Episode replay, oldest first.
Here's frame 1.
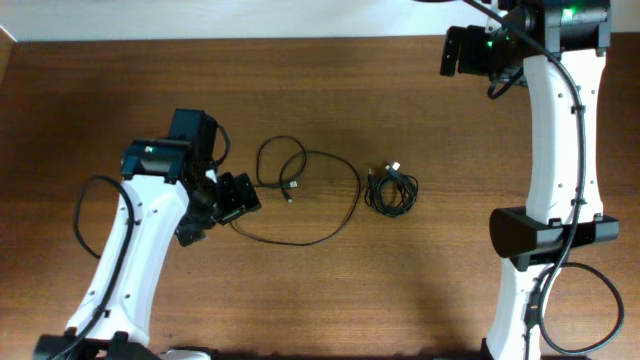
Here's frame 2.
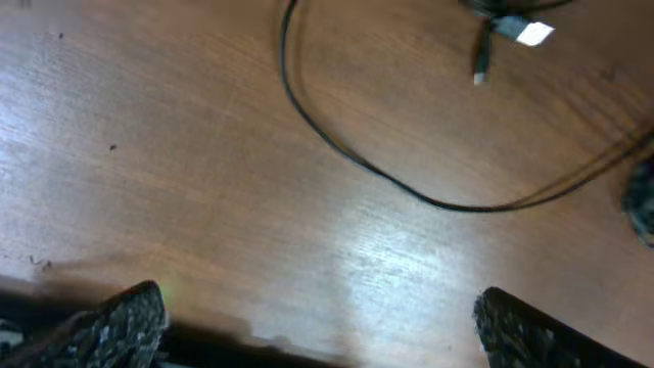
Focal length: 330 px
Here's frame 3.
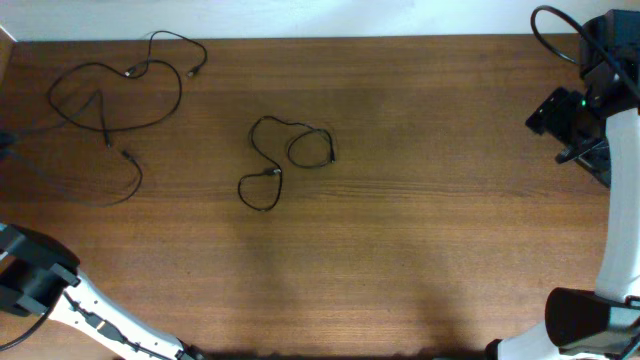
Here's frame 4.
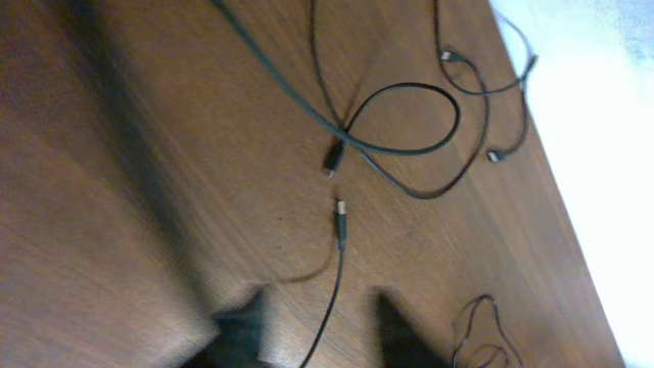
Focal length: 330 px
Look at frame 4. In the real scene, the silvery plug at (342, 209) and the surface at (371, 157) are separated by 2.4in, point to point.
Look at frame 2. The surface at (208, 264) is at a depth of 10.7in.
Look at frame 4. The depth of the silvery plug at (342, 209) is 13.2in.
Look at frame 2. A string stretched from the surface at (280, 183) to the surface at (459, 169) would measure 5.4in.
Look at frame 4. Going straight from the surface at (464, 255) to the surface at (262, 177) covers 12.2in.
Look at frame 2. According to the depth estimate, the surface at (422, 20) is 8.0in from the camera.
